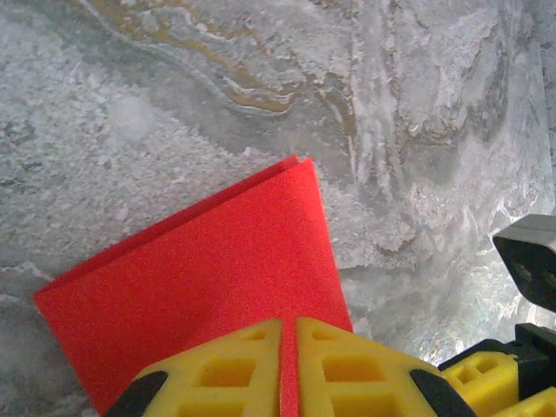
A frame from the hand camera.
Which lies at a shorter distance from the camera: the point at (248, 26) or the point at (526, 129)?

The point at (248, 26).

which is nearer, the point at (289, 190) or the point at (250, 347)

The point at (250, 347).

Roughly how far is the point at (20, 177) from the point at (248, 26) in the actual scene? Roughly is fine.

9 cm.

